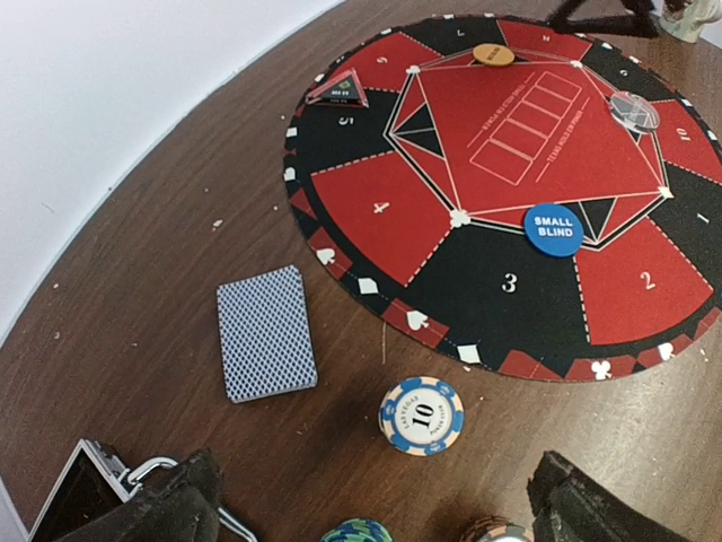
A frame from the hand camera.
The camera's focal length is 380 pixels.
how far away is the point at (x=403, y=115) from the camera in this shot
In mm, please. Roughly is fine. 341
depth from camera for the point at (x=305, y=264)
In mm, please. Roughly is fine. 283
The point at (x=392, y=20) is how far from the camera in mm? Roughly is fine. 441
